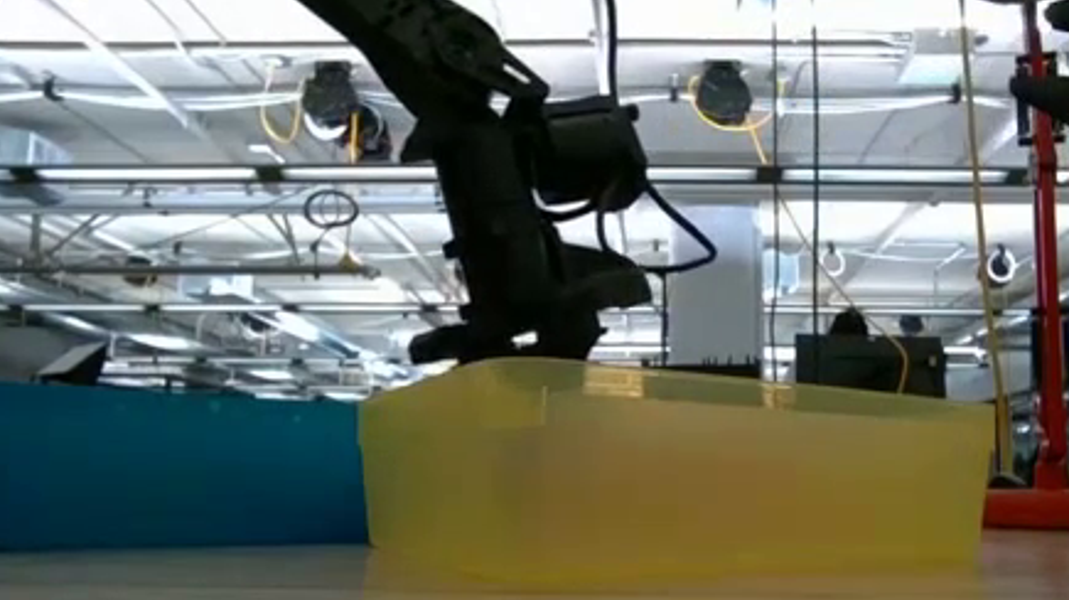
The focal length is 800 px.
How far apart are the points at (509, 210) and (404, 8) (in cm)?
13.5
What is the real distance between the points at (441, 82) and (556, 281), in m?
0.145
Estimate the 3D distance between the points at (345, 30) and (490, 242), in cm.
16.7
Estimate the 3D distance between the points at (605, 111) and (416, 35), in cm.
12.6
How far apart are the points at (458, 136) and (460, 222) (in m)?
0.051
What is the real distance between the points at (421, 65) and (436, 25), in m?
0.025
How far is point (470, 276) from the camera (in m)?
0.504
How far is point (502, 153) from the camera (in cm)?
49.7
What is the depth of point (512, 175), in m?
0.499
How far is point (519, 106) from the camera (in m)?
0.507
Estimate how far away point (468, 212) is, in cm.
49.6
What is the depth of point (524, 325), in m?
0.517
